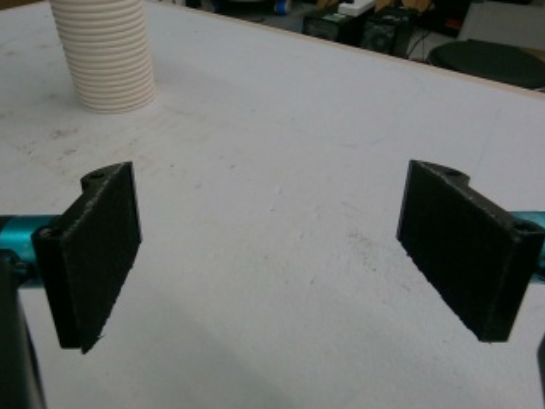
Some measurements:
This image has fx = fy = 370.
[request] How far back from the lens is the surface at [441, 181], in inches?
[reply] 3.8 in
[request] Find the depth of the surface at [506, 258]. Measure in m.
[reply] 0.077 m
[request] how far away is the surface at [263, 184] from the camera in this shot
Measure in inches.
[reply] 10.1 in
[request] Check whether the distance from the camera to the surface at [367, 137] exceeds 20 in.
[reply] no
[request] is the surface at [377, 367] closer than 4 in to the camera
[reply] no
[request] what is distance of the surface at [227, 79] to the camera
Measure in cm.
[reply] 38.5 cm
